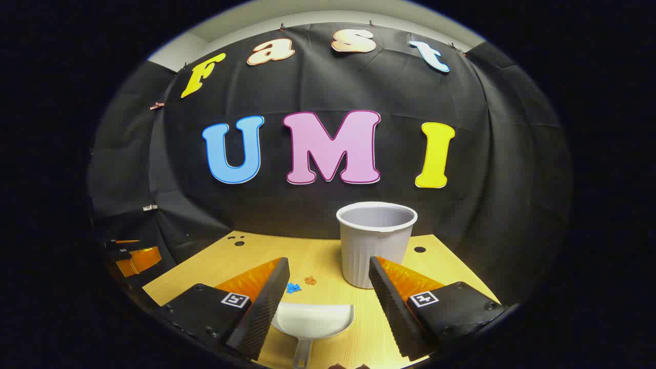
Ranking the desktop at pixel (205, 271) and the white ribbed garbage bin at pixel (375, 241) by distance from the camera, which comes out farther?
The desktop.
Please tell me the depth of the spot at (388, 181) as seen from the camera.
The depth is 599 millimeters.
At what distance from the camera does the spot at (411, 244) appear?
I'd say 623 millimeters.
